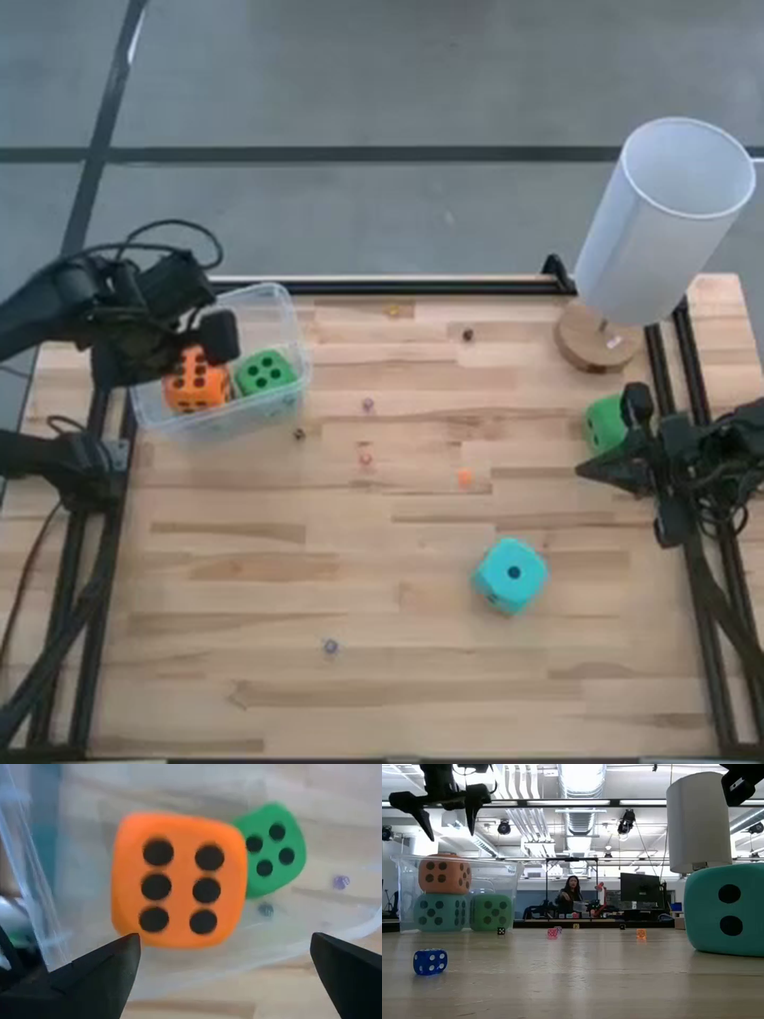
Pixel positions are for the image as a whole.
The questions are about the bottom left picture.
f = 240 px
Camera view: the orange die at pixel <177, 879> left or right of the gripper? left
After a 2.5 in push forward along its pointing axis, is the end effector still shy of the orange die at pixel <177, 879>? nope
